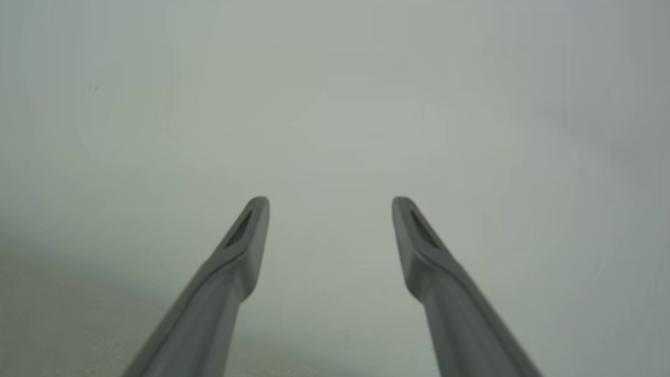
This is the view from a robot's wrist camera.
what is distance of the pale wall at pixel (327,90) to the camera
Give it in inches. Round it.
20 in.
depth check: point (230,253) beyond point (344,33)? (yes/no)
No
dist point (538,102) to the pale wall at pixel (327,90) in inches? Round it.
About 14 in.
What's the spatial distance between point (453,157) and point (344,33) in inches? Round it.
About 11 in, straight-line.
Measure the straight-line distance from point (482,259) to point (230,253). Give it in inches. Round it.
The distance is about 22 in.
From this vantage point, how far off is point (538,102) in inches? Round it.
Estimated at 20 in.
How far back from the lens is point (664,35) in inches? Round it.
Point (664,35) sits about 19 in away.
